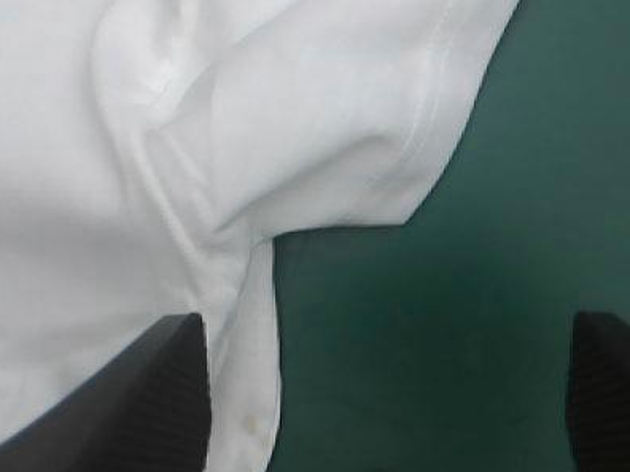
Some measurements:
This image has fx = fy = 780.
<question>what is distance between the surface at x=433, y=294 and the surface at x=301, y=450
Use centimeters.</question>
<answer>Just about 6.3 cm.</answer>
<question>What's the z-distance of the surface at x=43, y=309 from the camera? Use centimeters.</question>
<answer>Looks like 24.6 cm.</answer>
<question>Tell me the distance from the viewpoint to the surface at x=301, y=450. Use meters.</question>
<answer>0.254 m from the camera.</answer>
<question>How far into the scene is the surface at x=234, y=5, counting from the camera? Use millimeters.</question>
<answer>Its depth is about 229 mm.</answer>
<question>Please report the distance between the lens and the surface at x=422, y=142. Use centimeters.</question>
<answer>Around 22.8 cm.</answer>
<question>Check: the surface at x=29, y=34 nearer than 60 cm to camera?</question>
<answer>yes</answer>
